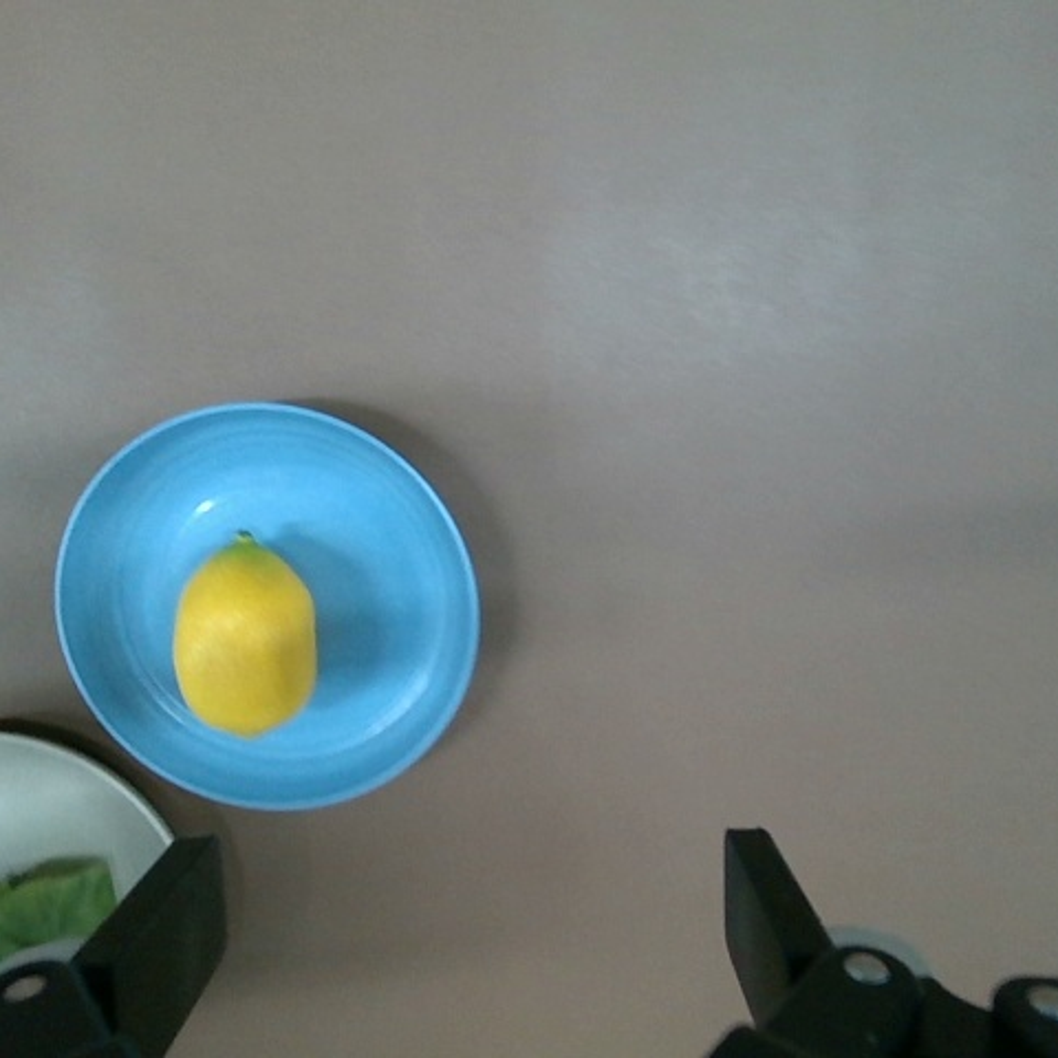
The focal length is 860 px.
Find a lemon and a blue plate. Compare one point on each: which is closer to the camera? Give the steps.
Lemon: pixel (245, 622), depth ≈ 35.5 cm
Blue plate: pixel (278, 472), depth ≈ 40.1 cm
Comparison: 35.5 < 40.1
Closer to the camera: lemon
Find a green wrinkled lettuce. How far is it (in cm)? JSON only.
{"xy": [58, 898], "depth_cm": 42.0}
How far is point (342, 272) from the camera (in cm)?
39.1
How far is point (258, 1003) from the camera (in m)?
0.466
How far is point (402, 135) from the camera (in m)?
0.379
